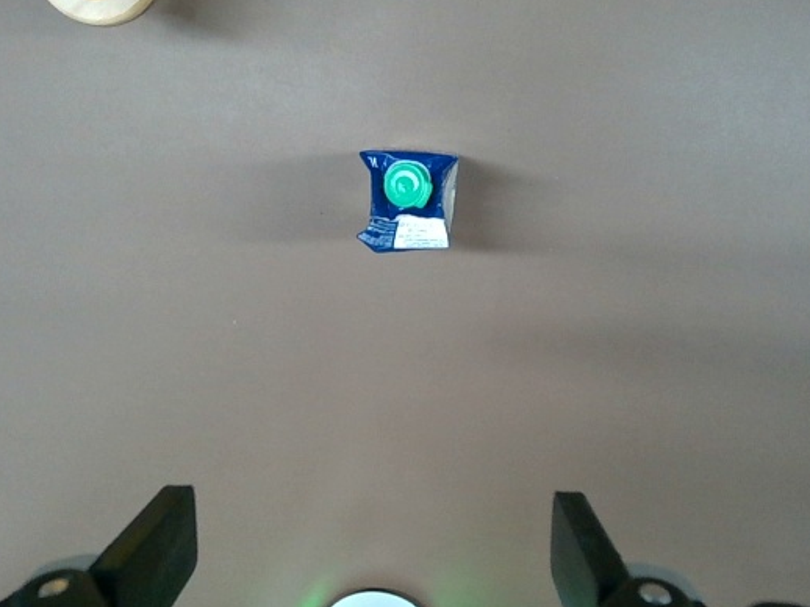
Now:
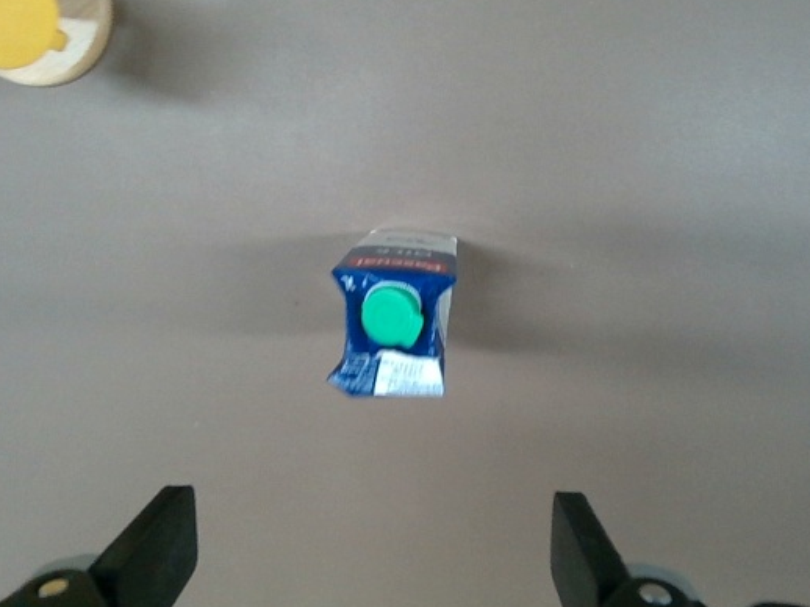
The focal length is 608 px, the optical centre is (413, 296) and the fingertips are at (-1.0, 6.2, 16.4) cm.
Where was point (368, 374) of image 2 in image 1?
[389, 233]
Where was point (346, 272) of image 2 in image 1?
[370, 154]
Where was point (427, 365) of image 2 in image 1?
[435, 224]
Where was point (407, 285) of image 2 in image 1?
[419, 162]
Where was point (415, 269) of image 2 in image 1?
[425, 153]
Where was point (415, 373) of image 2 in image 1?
[425, 231]
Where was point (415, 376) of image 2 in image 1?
[425, 233]
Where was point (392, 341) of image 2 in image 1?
[408, 205]
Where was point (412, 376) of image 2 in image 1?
[423, 233]
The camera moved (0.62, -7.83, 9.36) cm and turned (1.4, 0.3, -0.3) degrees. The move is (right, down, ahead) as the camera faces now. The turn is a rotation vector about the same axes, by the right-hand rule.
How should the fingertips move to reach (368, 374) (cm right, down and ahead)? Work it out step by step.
In image 1: (389, 233)
Lens distortion: small
Corrected for the turn = (389, 233) rotated by (-1.4, -0.3, 0.3) degrees = (386, 248)
Disparity in y = 248 - 374 = -126 px
Pixels from centre = 248 - 296 = -48 px
Depth = (focal length * move down - pixels from centre * move ahead) / disparity = (608 * (-7.83) - (-48) * 9.36) / (-126) = (-4760.64 - (-449.28)) / (-126) = -4311.36 / (-126) = 34.2 cm
Right of the camera = (x - centre x) * depth / focal length = (368 - 413) * 34.2 / 608 = -2.5 cm
Down from the camera = (y - centre y) * depth / focal length = (374 - 296) * 34.2 / 608 = 4.4 cm
From the fingertips = (right, down, depth) - fingertips = (-2.5, 4.4, 34.2) - (-1.0, 6.2, 16.4) = (-1.5, -1.8, 17.8) cm
If I closed now, would that point be between the fingertips? no
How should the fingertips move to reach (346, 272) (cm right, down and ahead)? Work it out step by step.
In image 1: (370, 154)
Lens distortion: small
Corrected for the turn = (370, 154) rotated by (-1.4, -0.3, 0.3) degrees = (368, 169)
Disparity in y = 169 - 272 = -103 px
Pixels from centre = 169 - 296 = -127 px
Depth = (focal length * move down - pixels from centre * move ahead) / disparity = (608 * (-7.83) - (-127) * 9.36) / (-103) = (-4760.64 - (-1188.72)) / (-103) = -3571.92 / (-103) = 34.7 cm
Right of the camera = (x - centre x) * depth / focal length = (346 - 413) * 34.7 / 608 = -3.8 cm
Down from the camera = (y - centre y) * depth / focal length = (272 - 296) * 34.7 / 608 = -1.4 cm
From the fingertips = (right, down, depth) - fingertips = (-3.8, -1.4, 34.7) - (-1.0, 6.2, 16.4) = (-2.8, -7.6, 18.3) cm
If I closed now, would that point be between the fingertips? no
